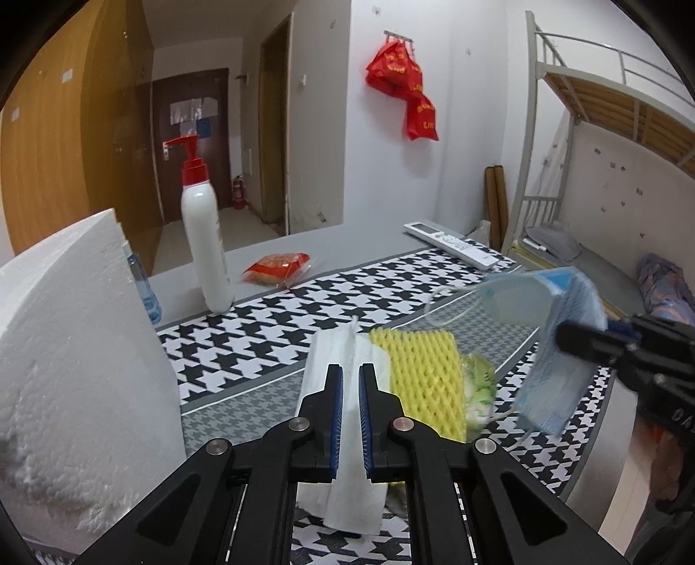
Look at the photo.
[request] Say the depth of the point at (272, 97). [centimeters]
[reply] about 190.9 cm
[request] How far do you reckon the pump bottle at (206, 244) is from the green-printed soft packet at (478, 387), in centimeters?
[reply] about 27.3 cm
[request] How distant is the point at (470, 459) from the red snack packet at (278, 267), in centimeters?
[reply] about 30.6 cm
